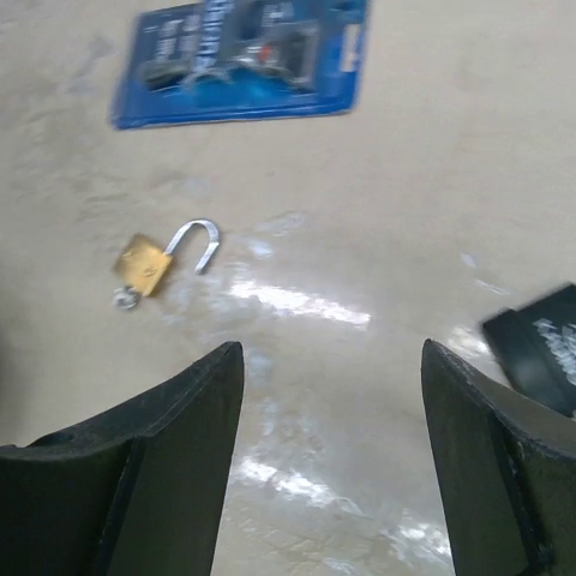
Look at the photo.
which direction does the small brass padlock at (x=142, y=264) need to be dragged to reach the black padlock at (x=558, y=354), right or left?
Right
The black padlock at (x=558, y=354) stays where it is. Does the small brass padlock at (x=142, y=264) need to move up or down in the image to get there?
Down
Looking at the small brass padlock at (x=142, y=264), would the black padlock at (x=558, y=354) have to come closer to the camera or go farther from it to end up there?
Farther
